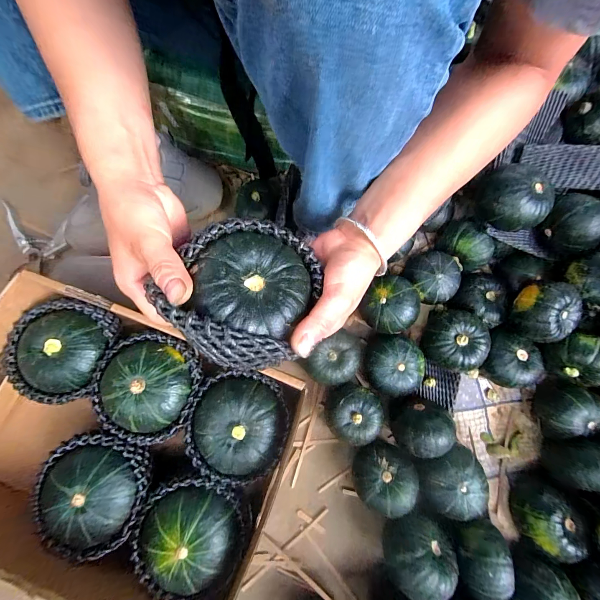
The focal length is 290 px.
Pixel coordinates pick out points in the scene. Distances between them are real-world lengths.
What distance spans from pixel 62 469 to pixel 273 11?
0.42 metres

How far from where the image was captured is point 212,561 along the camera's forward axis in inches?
11.19

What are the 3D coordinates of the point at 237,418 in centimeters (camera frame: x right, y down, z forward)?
(-6.6, 12.4, 30.6)

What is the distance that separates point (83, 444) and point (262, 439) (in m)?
0.19

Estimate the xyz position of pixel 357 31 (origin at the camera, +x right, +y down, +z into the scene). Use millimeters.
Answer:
(24, -111, 119)

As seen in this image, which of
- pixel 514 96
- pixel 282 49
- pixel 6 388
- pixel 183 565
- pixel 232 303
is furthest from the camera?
pixel 6 388

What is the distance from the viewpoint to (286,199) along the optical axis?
0.46m

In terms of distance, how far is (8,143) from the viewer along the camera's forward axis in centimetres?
56.4

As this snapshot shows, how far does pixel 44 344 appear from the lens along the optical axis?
12.60 inches

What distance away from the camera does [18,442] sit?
1.223ft

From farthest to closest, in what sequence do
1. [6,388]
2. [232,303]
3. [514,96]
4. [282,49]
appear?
[6,388]
[514,96]
[232,303]
[282,49]

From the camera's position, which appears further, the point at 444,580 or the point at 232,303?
the point at 444,580

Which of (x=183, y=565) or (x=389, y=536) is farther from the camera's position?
(x=389, y=536)

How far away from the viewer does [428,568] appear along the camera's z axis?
359 millimetres

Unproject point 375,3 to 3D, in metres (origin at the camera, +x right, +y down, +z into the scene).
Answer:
(0.029, -0.113, 0.110)

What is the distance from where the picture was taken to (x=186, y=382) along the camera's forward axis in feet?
1.07

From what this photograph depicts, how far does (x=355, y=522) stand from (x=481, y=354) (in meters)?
0.32

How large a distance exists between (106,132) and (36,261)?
16.24 inches

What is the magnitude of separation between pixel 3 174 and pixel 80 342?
47.8 cm

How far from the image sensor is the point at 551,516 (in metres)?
0.40

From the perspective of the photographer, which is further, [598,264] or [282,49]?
[598,264]

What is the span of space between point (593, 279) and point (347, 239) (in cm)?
41.1

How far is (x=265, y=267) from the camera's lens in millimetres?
223
